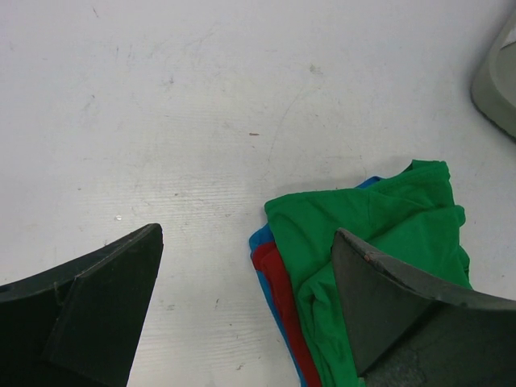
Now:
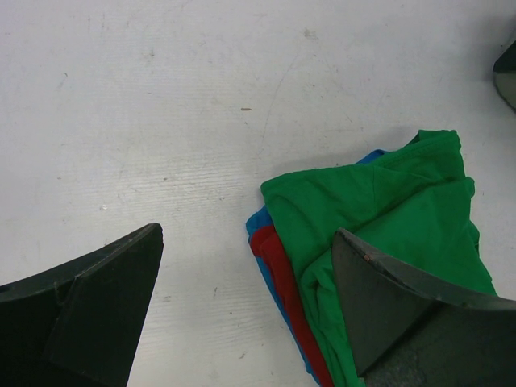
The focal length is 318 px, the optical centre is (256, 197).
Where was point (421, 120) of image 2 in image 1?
[416, 151]
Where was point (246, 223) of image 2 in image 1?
[249, 239]
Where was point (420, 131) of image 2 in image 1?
[413, 160]
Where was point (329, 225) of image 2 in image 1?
[326, 243]
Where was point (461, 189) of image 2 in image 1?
[450, 216]
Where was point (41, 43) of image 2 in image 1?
[74, 68]
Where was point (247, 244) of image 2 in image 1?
[249, 259]
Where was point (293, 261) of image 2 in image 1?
[292, 276]
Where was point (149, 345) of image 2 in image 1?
[151, 351]
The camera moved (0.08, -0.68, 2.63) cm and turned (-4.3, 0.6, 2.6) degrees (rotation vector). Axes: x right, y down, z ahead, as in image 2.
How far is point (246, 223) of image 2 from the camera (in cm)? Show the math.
Same point in image 1: (249, 239)
Lens distortion: small
With the camera's turn undone = (249, 239) rotated by (4.3, -0.6, -2.6) degrees = (247, 215)
Parallax in y = 215 - 223 = -8 px, too small to triangulate
Depth ≈ 35.2 cm
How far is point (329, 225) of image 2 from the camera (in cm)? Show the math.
Same point in image 1: (326, 243)
Lens distortion: small
With the camera's turn undone = (326, 243) rotated by (4.3, -0.6, -2.6) degrees = (323, 216)
Parallax in y = 216 - 225 = -9 px, too small to triangulate
Depth ≈ 30.6 cm
